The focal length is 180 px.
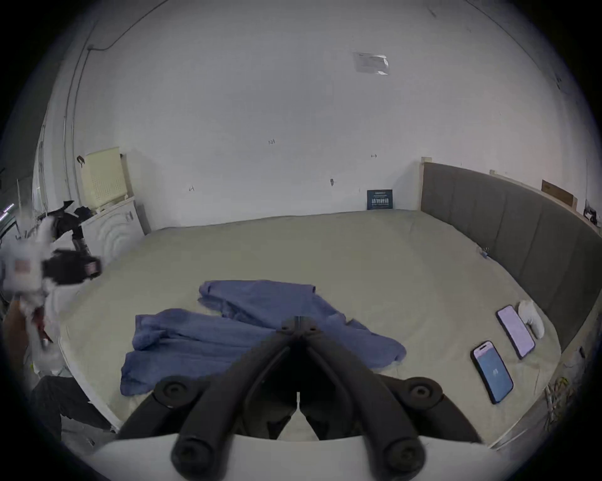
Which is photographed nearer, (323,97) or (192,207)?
(323,97)

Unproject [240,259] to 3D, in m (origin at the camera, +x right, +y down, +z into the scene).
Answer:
(-0.236, 0.073, 0.668)

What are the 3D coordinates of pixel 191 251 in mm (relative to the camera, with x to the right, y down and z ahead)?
(-539, 55, 770)

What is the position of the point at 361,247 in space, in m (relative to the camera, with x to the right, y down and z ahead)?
(0.230, 0.027, 0.650)

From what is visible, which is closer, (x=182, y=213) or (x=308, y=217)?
(x=308, y=217)

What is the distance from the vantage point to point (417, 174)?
3.150 ft

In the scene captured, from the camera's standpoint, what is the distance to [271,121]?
90.0cm

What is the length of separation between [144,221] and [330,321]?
1808mm

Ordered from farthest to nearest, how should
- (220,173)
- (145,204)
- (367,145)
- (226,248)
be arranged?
1. (145,204)
2. (220,173)
3. (367,145)
4. (226,248)

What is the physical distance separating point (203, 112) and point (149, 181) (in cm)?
74.7

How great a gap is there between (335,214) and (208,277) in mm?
767

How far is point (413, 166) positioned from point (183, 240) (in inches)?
59.46

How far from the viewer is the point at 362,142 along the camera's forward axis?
928 mm

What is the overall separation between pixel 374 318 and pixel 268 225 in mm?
755

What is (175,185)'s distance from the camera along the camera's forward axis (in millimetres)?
1093

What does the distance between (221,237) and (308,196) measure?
0.577 m

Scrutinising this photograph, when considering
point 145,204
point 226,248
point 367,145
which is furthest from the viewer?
point 145,204

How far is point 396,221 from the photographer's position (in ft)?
2.728

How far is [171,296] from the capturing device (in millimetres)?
475

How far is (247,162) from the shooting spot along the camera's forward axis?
101.4 cm

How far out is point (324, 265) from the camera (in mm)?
580

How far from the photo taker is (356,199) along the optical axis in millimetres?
1082

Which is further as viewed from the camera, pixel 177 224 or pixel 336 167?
pixel 177 224
